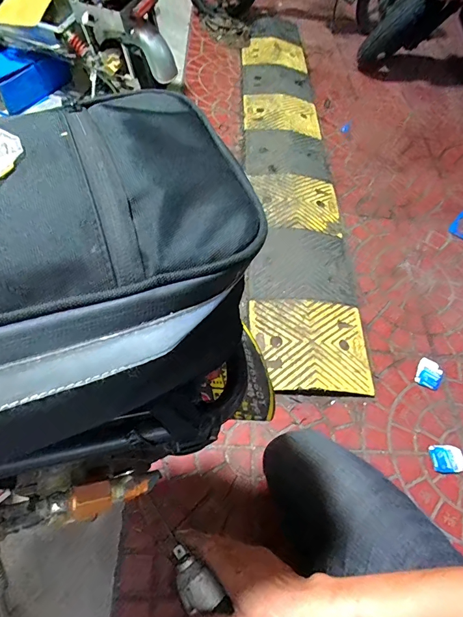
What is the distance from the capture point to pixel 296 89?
1.704 meters

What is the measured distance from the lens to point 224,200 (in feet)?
0.613

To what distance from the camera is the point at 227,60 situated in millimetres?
1663

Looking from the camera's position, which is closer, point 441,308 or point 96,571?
point 96,571

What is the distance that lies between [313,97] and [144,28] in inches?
31.96

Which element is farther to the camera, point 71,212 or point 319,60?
point 319,60

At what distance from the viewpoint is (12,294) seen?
146 mm

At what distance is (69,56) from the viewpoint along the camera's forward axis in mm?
1272

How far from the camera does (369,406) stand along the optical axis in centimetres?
87.4

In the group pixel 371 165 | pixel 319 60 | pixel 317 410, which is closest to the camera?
pixel 317 410

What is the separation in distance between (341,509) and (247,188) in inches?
18.99

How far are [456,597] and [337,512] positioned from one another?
167 millimetres

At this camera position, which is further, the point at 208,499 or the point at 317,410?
the point at 317,410

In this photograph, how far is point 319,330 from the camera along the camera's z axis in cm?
93.5

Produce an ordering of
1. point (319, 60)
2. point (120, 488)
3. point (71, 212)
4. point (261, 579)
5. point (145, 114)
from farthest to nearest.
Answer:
1. point (319, 60)
2. point (261, 579)
3. point (120, 488)
4. point (145, 114)
5. point (71, 212)

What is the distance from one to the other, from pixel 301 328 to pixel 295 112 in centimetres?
95.6

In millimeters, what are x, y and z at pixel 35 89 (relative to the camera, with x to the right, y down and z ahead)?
(-717, -803, 1354)

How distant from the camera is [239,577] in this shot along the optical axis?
1.370 ft

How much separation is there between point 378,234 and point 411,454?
2.231 feet

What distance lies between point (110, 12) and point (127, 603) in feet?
4.696

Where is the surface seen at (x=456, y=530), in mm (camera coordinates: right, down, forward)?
(472, 468, 778)

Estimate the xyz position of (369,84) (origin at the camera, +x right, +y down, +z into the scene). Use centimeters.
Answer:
(70.1, -114.5, 188.6)

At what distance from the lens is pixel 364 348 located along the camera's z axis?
0.947 m
